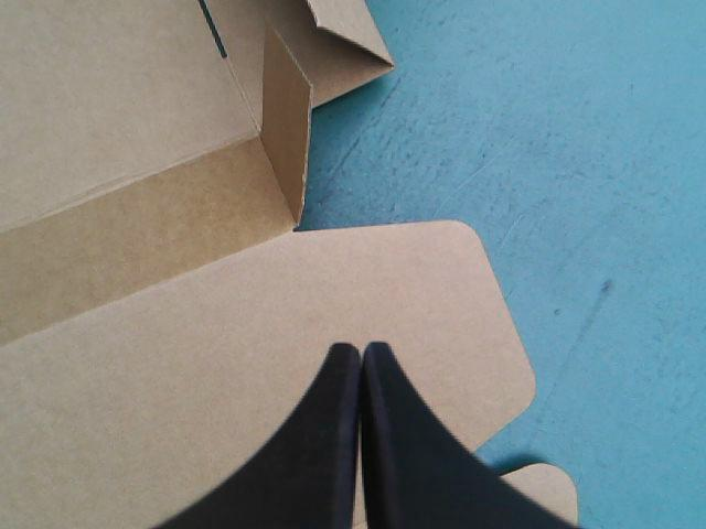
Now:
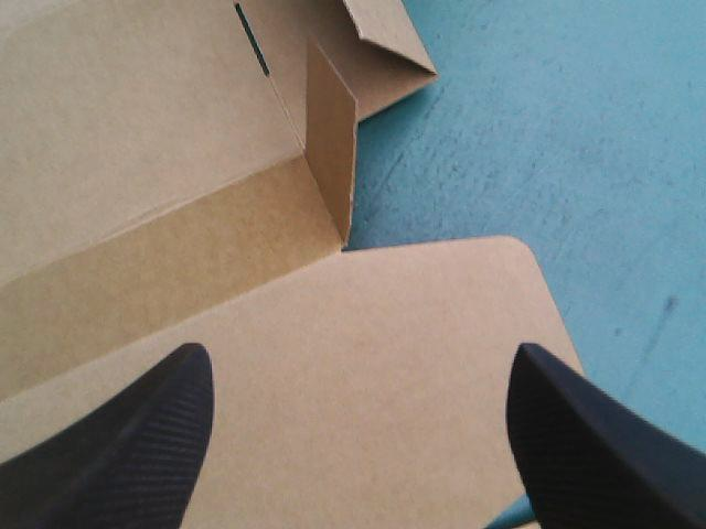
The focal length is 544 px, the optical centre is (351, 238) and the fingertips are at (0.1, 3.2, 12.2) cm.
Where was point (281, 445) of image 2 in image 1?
[228, 416]
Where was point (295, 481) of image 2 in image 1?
[241, 449]
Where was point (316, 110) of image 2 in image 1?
[272, 94]
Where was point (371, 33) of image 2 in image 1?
[328, 22]
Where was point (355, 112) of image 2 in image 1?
[310, 99]
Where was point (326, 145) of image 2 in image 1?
[282, 129]
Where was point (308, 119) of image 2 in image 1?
[264, 103]
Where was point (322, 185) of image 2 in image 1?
[277, 167]
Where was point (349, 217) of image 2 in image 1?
[301, 198]
